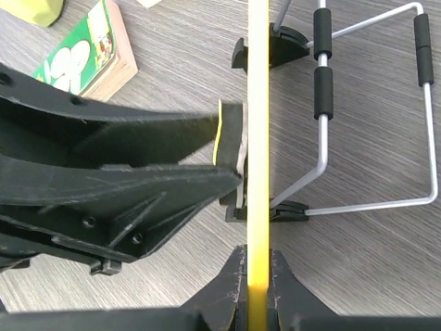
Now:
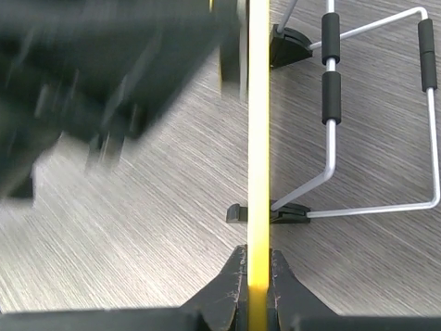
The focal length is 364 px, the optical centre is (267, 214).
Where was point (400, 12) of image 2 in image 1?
[396, 7]
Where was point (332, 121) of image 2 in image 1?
[324, 116]
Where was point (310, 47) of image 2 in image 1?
[307, 45]
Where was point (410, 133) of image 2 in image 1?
[408, 129]
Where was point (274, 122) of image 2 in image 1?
[273, 121]
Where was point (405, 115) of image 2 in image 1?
[402, 110]
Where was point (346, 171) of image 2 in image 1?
[343, 167]
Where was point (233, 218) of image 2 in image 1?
[231, 216]
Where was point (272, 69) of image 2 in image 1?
[271, 68]
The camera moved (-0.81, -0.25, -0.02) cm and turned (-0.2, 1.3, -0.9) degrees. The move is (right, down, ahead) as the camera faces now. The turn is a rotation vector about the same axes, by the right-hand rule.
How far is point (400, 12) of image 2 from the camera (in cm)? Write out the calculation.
Match in image 1: (396, 7)
Lens distortion: small
Corrected for the turn = (396, 7) rotated by (0.2, -1.3, 0.9) degrees = (390, 9)
Disparity in x = 390 - 400 = -10 px
Pixels from centre = 390 - 267 = 123 px
Depth = (focal length * move right - pixels from centre * move ahead) / disparity = (364 * (-0.81) - 123 * (-0.02)) / (-10) = (-294.84 - (-2.46)) / (-10) = -292.38 / (-10) = 29.2 cm
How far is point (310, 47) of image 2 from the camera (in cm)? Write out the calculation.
Match in image 1: (307, 45)
Lens distortion: small
Corrected for the turn = (307, 45) rotated by (0.2, -1.3, 0.9) degrees = (301, 44)
Disparity in x = 301 - 310 = -9 px, too small to triangulate
Estimated depth ~ 32.7 cm
